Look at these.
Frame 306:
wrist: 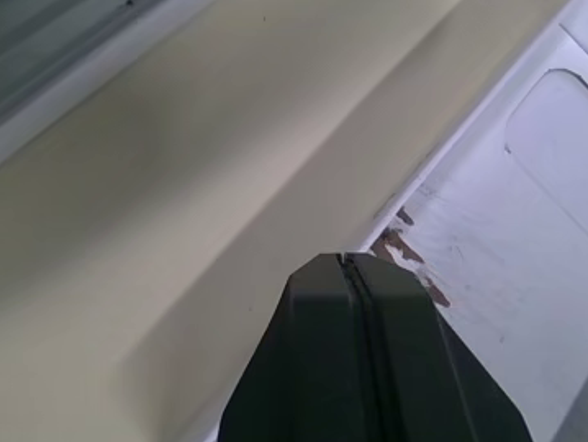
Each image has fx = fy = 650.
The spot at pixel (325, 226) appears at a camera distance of 17 cm.
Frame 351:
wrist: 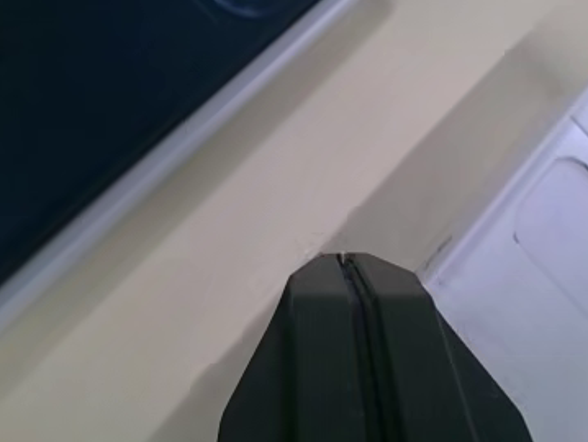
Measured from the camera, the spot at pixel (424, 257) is 18 cm away.
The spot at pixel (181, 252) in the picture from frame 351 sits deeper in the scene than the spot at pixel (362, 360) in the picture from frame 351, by 9 cm.
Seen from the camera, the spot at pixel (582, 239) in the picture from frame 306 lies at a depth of 19 cm.
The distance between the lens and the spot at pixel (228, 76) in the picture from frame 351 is 17 cm.
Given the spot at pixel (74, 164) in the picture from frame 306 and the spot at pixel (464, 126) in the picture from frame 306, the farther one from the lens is the spot at pixel (464, 126) in the picture from frame 306.
